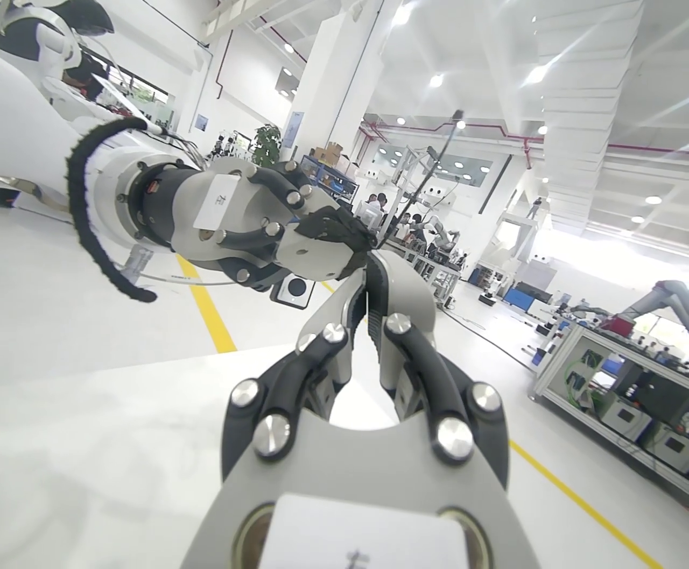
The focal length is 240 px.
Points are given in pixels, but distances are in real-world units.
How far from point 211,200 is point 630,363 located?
359.6 centimetres

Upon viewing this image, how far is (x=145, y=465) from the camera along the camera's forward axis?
0.793ft

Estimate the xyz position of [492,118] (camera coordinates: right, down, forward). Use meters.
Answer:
(3.054, -3.541, 5.755)

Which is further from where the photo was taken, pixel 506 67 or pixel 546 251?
pixel 546 251

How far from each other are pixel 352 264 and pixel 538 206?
827.4 cm

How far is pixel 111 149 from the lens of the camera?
164mm

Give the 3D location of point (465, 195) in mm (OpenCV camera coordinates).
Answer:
(2868, -2014, 6840)

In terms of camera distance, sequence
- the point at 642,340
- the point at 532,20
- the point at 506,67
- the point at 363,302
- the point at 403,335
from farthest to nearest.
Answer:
the point at 506,67, the point at 532,20, the point at 642,340, the point at 363,302, the point at 403,335

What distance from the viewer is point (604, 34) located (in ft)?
10.584

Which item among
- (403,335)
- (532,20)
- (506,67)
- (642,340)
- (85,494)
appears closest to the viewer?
(403,335)

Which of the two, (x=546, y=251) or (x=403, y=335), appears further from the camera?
(x=546, y=251)

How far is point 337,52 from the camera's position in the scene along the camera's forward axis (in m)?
4.074

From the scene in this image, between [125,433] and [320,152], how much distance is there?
4716 millimetres

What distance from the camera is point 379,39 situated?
14.049 feet

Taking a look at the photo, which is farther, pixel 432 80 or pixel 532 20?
pixel 432 80

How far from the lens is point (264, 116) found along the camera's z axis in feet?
22.352

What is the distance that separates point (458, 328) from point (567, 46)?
15.071ft

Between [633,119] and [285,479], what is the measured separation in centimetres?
685.7

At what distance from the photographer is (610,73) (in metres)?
3.539

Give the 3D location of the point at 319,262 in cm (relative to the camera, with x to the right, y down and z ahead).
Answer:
(-2.6, -0.2, 13.7)

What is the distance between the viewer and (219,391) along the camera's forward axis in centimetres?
35.4

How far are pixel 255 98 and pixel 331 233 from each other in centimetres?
854.3

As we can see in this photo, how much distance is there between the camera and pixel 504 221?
21.370ft
